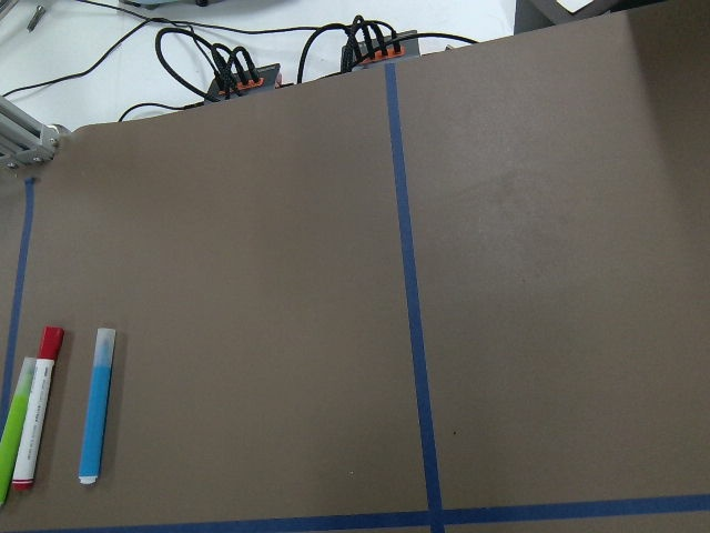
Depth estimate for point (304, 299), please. 44.6 centimetres
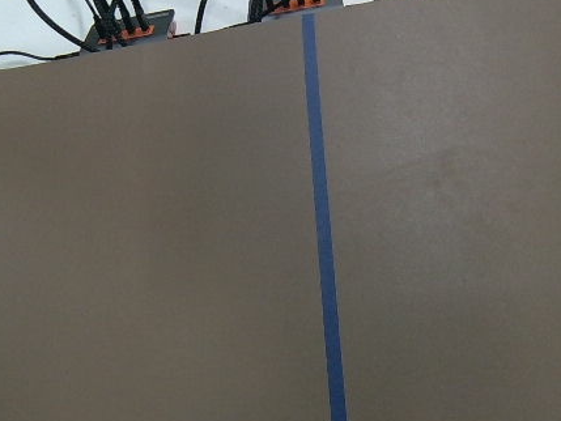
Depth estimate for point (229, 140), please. 46.6 centimetres
